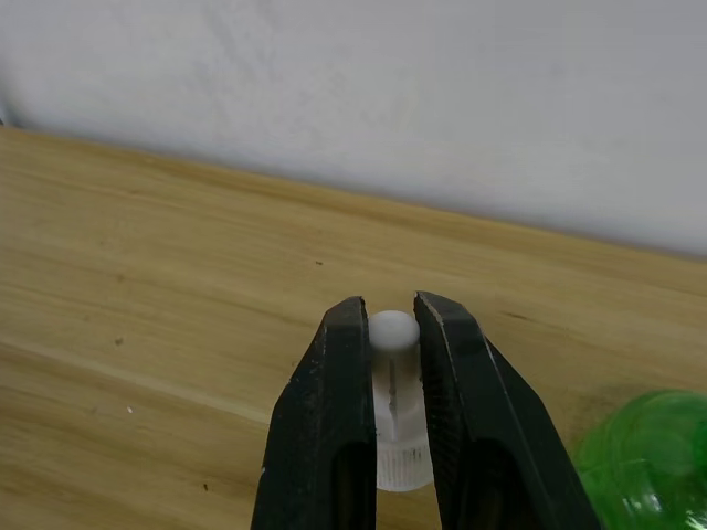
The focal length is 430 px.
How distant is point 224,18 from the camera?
150 mm

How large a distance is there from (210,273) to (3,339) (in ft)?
0.217

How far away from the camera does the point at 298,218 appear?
0.168m

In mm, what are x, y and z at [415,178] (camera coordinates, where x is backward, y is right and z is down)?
(-177, 25, -35)

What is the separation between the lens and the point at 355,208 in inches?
6.78

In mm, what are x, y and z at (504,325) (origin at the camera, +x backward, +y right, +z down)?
(-142, 49, 20)

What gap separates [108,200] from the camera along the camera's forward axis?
173 millimetres

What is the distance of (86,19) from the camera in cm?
16.5

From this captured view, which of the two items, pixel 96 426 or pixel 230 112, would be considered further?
pixel 230 112

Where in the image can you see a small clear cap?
[394, 403]

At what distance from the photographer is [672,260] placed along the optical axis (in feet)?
0.524

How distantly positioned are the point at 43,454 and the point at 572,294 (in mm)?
169

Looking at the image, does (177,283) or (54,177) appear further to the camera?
(54,177)

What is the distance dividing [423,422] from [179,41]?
0.521 ft

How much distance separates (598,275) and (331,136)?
113 mm

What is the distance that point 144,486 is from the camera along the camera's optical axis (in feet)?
0.365

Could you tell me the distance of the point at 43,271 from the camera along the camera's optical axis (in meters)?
0.151

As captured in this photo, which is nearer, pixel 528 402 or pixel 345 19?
pixel 528 402
